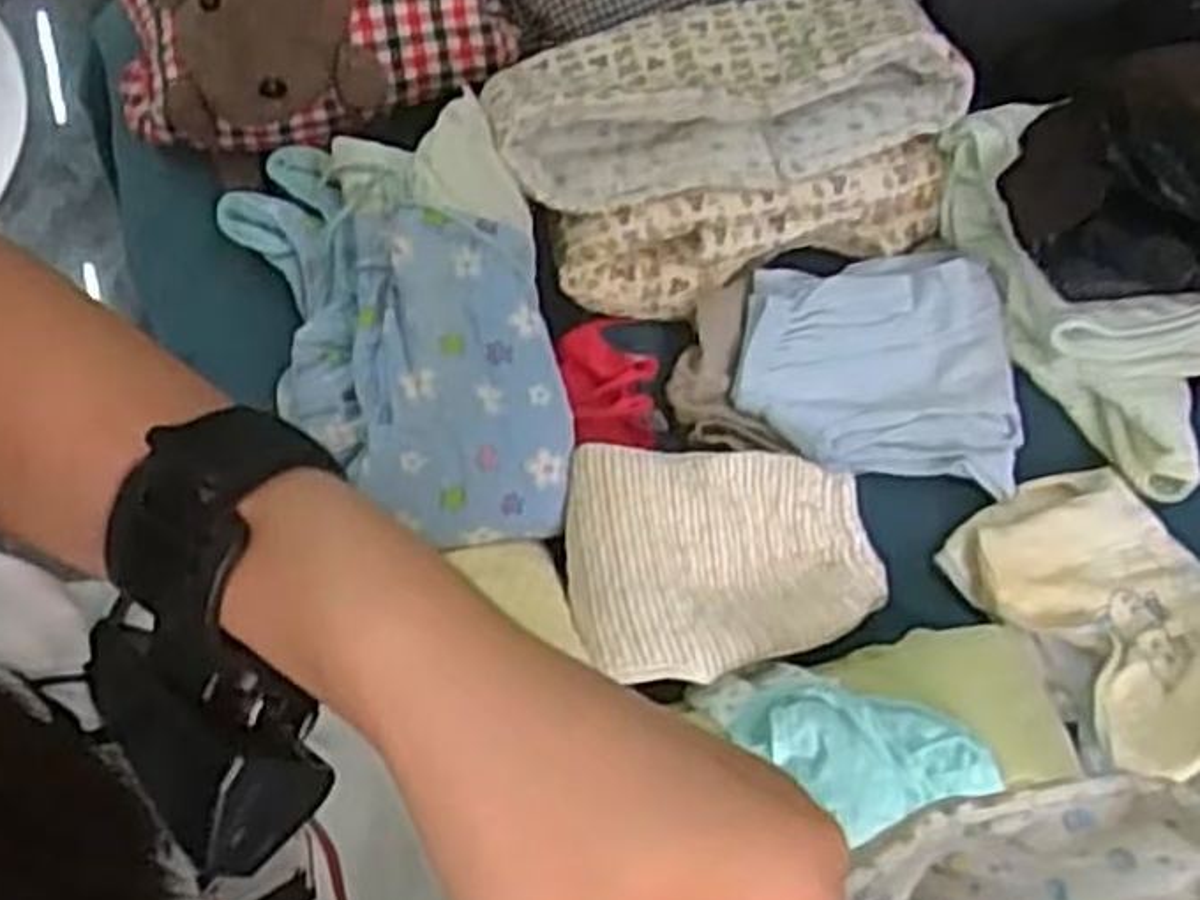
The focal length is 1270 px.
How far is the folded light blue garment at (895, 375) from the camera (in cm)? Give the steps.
Edge pixels: (733, 384), (1015, 384)
Real size: about 18.6 cm
Size in the image = 1015 - 733 = 282 px
Depth = focal length * real size / size in the image = 1270 * 18.6 / 282 = 83.8 cm
